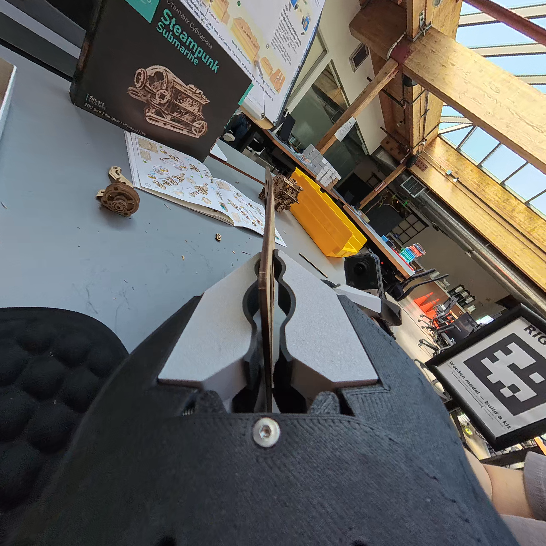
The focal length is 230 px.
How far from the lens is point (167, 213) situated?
28.3 centimetres

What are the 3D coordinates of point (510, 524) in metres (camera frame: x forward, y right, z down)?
(0.240, 0.249, 0.263)

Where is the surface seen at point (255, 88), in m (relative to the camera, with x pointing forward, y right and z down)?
(0.495, -0.037, -0.398)

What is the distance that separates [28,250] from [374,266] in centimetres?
33.0

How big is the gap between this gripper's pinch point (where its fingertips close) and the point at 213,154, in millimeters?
505

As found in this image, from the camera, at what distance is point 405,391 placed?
62mm

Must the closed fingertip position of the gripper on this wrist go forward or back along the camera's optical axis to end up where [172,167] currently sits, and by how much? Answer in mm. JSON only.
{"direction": "forward", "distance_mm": 197}

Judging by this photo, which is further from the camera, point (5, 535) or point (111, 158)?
point (111, 158)

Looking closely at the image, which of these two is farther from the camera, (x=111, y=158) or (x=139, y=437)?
(x=111, y=158)

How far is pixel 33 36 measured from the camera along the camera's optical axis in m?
0.33

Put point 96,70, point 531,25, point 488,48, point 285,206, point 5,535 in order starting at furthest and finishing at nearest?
point 488,48
point 531,25
point 285,206
point 96,70
point 5,535

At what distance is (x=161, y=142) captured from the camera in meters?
0.38

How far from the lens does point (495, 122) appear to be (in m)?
3.32

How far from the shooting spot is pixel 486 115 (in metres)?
3.37

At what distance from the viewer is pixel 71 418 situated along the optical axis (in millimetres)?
103

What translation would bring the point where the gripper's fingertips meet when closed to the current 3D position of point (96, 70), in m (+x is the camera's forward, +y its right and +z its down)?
(0.125, -0.214, -0.231)

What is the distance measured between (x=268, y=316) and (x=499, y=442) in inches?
34.42

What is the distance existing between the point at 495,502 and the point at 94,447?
471 millimetres

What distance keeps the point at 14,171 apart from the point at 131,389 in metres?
0.23

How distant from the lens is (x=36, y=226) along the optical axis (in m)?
0.17

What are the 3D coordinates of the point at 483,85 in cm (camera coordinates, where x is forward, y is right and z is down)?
(339.0, 311.6, -277.1)

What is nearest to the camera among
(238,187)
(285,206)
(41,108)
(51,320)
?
(51,320)

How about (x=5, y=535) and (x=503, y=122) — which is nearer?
(x=5, y=535)

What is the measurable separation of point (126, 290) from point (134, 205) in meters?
0.09

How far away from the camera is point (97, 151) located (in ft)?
0.88

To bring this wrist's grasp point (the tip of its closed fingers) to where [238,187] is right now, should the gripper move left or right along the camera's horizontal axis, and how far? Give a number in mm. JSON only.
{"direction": "left", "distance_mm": 81}

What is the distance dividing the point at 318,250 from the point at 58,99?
571 mm
